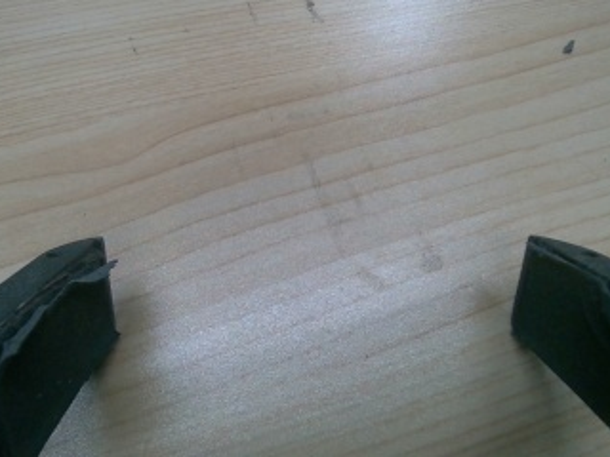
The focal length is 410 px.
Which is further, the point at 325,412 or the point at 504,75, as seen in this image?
the point at 504,75

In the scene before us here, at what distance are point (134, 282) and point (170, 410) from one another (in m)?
0.033

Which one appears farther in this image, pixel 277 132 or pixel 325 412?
pixel 277 132

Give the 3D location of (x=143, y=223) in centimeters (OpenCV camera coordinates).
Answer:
(-4.4, -0.1, 11.0)

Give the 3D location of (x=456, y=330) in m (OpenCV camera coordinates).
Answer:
(0.037, 0.025, 0.106)

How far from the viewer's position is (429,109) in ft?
0.439

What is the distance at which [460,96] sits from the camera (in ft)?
0.449

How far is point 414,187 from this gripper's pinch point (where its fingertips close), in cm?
3.7

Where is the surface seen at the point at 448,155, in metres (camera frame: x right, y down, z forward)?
(0.043, -0.022, 0.127)

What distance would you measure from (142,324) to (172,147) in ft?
0.173

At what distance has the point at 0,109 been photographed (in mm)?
121

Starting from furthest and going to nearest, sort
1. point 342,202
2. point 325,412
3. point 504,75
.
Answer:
point 504,75, point 342,202, point 325,412

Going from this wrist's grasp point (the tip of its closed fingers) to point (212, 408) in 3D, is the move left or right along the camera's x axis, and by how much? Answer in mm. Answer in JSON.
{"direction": "left", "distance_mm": 21}

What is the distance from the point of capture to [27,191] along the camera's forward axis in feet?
0.363

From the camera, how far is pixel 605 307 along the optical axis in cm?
7.0

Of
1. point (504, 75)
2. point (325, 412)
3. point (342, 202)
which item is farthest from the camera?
point (504, 75)

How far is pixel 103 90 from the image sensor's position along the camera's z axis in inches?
4.99

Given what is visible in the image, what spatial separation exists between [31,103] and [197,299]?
85 mm

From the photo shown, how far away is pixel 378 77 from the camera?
138 millimetres

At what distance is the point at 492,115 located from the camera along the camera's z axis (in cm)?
13.5

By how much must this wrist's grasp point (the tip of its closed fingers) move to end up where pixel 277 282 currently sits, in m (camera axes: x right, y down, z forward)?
(-0.007, 0.008, -0.006)

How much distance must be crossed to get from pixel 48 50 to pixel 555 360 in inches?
6.57

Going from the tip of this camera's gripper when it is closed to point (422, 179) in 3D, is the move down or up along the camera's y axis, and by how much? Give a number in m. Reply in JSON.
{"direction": "up", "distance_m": 0.021}

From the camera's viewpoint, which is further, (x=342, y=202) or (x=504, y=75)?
(x=504, y=75)

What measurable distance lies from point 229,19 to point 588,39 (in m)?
0.125

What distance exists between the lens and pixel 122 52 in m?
0.134

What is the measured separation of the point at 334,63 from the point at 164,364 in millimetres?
107
